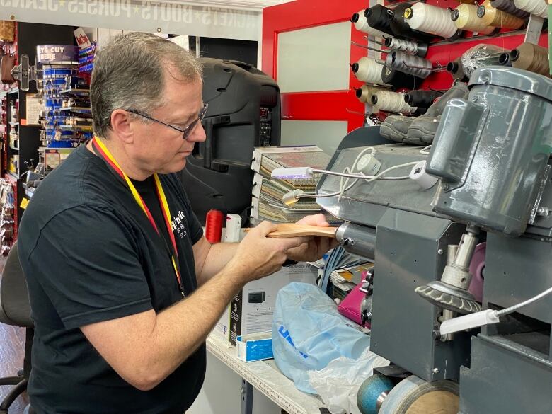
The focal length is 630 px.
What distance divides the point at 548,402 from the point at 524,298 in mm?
155

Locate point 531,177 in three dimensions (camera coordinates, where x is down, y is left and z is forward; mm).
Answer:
(-44, -378, 936)

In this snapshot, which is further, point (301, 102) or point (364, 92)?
point (301, 102)

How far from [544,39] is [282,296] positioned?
1147 millimetres

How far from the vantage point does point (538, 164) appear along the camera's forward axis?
94 centimetres

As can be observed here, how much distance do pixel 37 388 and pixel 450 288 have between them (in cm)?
103

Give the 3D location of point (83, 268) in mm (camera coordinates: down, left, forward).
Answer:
(126, 395, 1296)

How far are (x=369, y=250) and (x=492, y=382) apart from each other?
0.42m

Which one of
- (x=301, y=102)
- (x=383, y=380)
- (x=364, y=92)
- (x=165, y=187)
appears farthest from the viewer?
(x=301, y=102)

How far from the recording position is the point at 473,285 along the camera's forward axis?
3.79ft

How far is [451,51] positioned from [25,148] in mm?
5405

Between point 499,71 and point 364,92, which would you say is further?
point 364,92

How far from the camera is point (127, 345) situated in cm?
129

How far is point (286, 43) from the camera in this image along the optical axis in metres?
3.19

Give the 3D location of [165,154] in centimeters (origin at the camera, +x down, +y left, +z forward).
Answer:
(-12, 26, 149)

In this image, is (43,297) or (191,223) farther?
(191,223)

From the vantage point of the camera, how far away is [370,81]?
238 cm

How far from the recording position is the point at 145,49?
4.72 ft

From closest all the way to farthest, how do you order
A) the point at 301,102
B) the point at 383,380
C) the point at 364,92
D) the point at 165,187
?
the point at 383,380 → the point at 165,187 → the point at 364,92 → the point at 301,102

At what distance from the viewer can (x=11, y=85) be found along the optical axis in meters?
7.11

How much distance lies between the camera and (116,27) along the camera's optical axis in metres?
2.98

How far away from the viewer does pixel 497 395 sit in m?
1.03

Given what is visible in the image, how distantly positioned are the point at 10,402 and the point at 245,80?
222 centimetres
